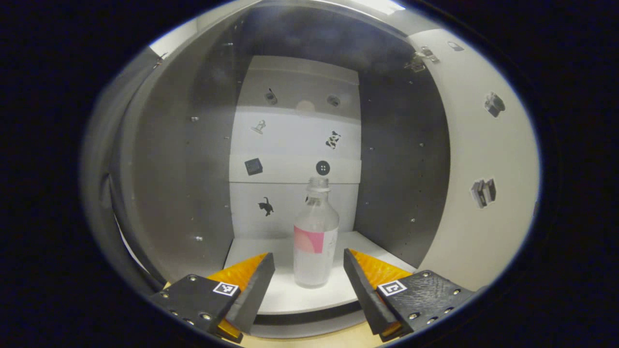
<question>What's the distance from my viewpoint to the spot at pixel [333, 166] (m)? Just the number.</question>
<answer>0.425</answer>
<question>Does the spot at pixel [204, 179] appear closer to the camera than the spot at pixel [303, 182] in this picture? (yes/no)</question>
<answer>yes</answer>
<question>When you look at this picture and think about how far things are from the camera, which would you say is nearer, the spot at pixel [396, 232] or the spot at pixel [289, 291]?</question>
<answer>spot at pixel [289, 291]</answer>
<question>0.6m: is the spot at pixel [403, 110] farther than that from the camera? (yes/no)</question>
<answer>no</answer>
<question>Distance of the spot at pixel [333, 166] relative to the spot at pixel [264, 150] (m)? Just the number.</question>
<answer>0.192</answer>
<question>Tell me the distance from the viewpoint to the spot at pixel [264, 150]. Give it in m. Just the number.</question>
<answer>0.379</answer>
<question>I want to know how far the spot at pixel [396, 232] is from the spot at pixel [289, 291]. Give it in m. Just the number.</question>
<answer>0.266</answer>
